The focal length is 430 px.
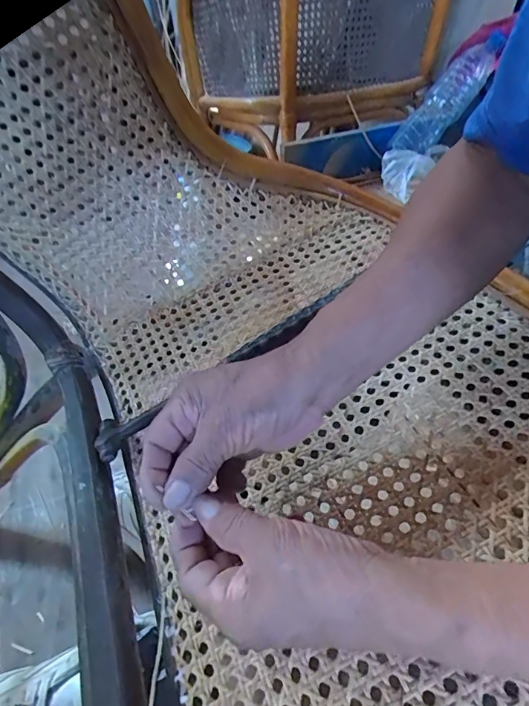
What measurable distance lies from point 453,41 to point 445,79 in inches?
12.84

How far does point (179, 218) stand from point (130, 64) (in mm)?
144

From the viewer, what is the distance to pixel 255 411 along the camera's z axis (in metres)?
0.25

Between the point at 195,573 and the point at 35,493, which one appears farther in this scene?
the point at 35,493

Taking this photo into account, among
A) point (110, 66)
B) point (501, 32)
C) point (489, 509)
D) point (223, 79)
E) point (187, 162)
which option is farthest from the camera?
point (223, 79)

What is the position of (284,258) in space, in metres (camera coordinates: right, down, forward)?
(0.022, -0.106, 0.481)

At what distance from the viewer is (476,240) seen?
28.3cm

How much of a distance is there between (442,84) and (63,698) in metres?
1.08

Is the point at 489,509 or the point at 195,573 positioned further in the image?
the point at 489,509

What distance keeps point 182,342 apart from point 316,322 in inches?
8.27

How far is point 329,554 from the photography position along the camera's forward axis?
20.7 cm

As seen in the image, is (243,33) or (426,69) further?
(426,69)

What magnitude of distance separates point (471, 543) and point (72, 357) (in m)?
0.40

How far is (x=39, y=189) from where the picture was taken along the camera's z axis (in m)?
0.41

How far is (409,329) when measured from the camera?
28.0 cm

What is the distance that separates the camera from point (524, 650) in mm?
181

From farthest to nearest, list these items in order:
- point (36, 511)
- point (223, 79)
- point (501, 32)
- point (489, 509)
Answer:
point (223, 79) > point (501, 32) > point (36, 511) > point (489, 509)

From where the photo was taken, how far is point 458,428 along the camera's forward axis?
0.31 metres

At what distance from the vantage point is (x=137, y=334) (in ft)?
1.53

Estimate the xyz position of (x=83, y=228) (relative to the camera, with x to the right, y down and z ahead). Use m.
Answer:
(-0.186, -0.128, 0.438)

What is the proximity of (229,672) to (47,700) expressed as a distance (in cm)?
24.9

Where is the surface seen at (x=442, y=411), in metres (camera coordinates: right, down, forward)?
(0.136, 0.044, 0.325)

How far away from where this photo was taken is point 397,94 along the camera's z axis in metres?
1.01
